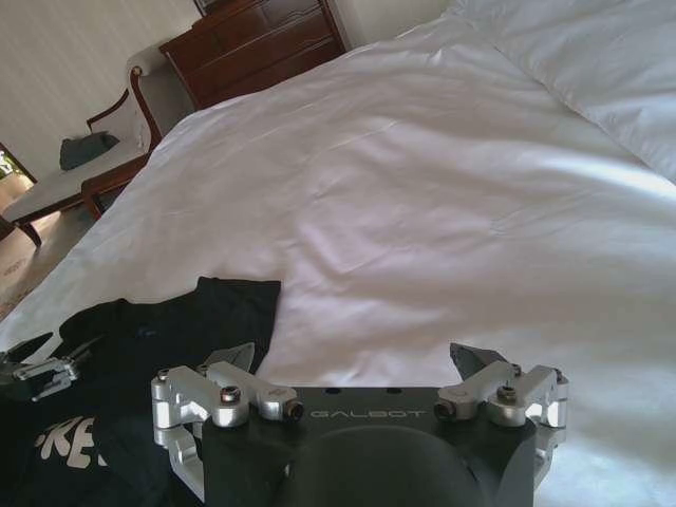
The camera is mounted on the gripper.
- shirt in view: yes
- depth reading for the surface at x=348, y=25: 3018 mm
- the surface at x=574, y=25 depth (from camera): 549 mm
